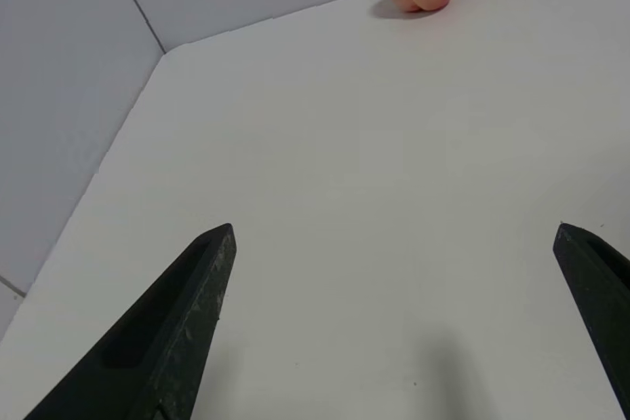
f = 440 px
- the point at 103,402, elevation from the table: 127 mm
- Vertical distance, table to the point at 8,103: 86 mm
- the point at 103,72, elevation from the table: 45 mm
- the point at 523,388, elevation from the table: 0 mm
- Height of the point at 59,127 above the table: 48 mm
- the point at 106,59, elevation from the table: 51 mm
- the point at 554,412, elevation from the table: 0 mm
